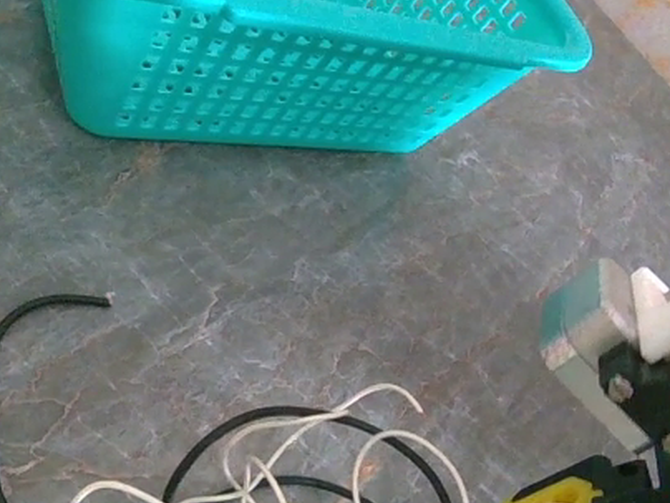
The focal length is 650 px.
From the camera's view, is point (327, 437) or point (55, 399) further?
point (327, 437)

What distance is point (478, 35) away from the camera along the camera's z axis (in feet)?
0.90

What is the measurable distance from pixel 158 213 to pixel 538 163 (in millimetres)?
277

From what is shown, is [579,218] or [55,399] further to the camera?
[579,218]

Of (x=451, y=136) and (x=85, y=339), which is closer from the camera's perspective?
(x=85, y=339)

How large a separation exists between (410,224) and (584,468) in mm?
172

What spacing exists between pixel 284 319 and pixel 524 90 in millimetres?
319

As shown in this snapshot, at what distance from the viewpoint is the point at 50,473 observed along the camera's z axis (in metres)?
0.20

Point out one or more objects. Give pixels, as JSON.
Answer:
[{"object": "black cable", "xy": [276, 412]}, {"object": "curly whitish cable", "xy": [382, 387]}]

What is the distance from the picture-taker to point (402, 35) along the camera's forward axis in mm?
249

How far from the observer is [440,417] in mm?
287

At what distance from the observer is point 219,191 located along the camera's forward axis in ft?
1.01

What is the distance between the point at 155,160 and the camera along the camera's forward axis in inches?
11.85

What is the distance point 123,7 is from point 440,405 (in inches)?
7.98

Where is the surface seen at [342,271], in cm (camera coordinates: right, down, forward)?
(0.4, 1.0, 31.2)

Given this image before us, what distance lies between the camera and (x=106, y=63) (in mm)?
244

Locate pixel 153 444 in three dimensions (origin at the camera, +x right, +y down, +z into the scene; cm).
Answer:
(-6.4, 6.8, 22.4)

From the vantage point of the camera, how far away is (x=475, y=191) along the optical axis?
1.309 ft
